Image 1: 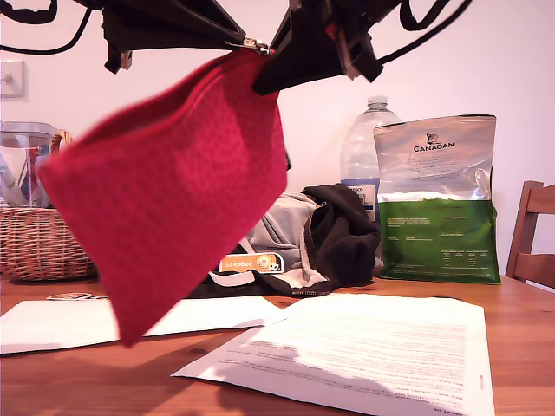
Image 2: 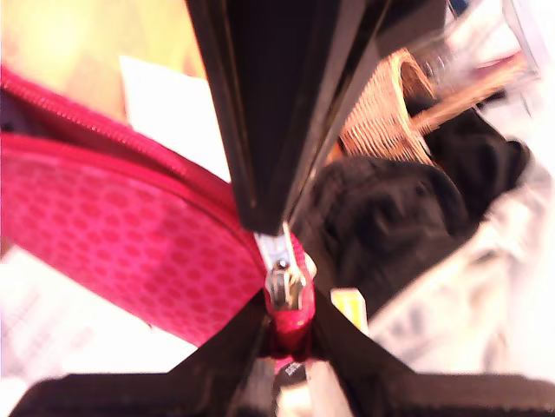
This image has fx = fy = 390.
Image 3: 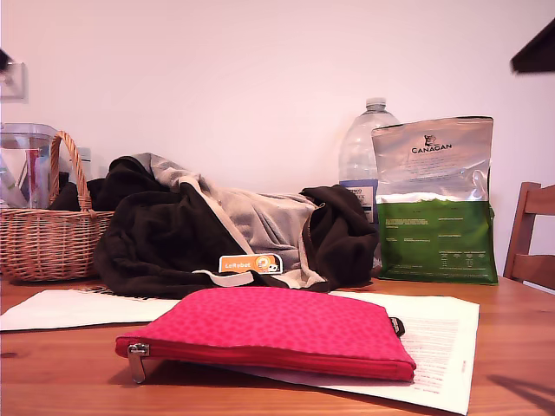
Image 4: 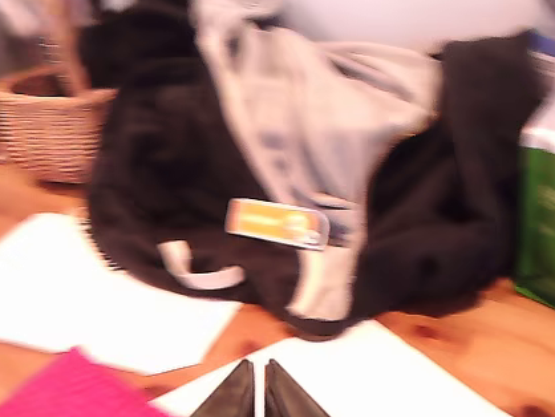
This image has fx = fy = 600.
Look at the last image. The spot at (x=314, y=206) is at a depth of 568 mm.
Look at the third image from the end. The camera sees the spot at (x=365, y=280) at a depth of 496 mm.
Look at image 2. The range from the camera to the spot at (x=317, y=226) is 481 mm.
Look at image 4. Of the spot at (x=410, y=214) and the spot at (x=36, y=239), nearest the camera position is the spot at (x=410, y=214).
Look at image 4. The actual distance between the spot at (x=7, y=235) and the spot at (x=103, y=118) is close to 170 mm.
